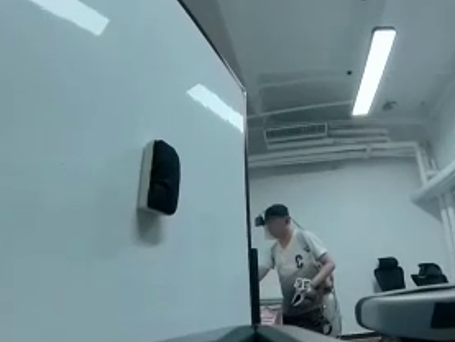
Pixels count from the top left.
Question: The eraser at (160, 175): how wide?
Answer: The eraser at (160, 175) is roughly 0.057 m across.

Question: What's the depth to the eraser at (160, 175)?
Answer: Seen from the camera, the eraser at (160, 175) lies at a depth of 0.341 m.

